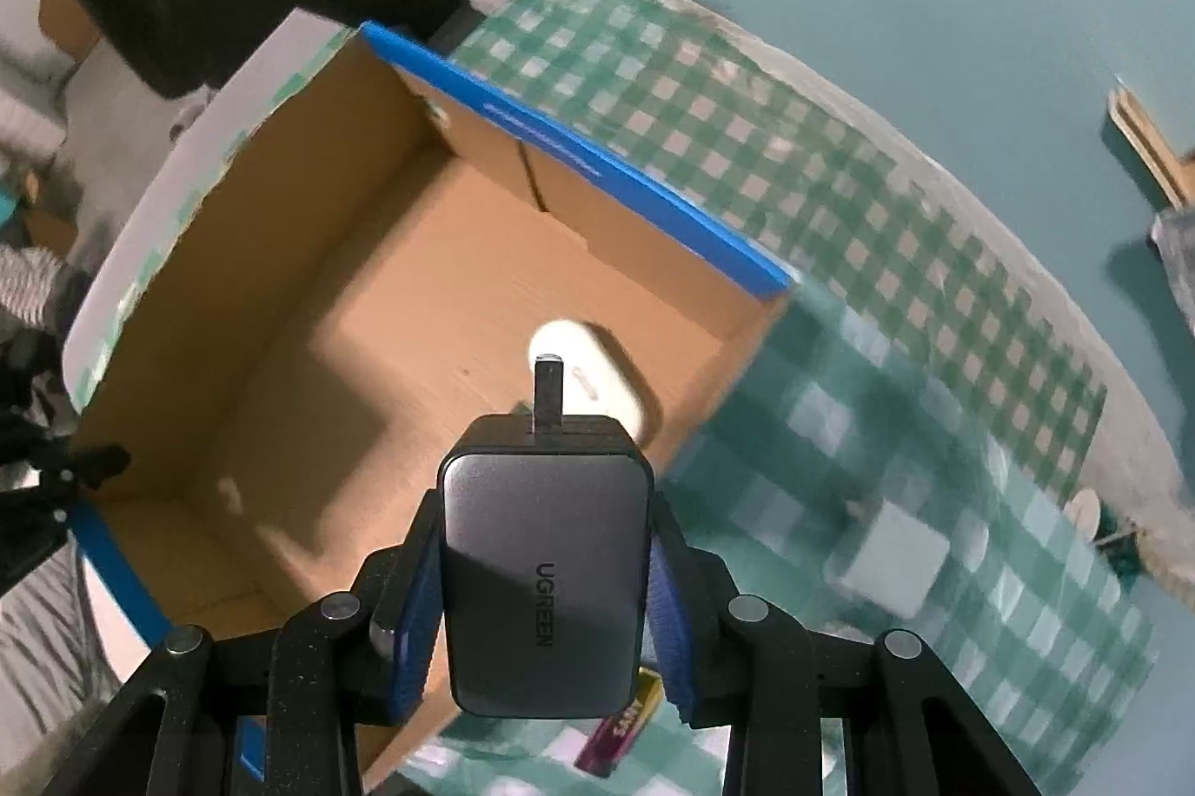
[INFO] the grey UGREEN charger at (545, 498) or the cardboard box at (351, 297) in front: grey UGREEN charger
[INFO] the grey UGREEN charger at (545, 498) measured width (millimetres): 40
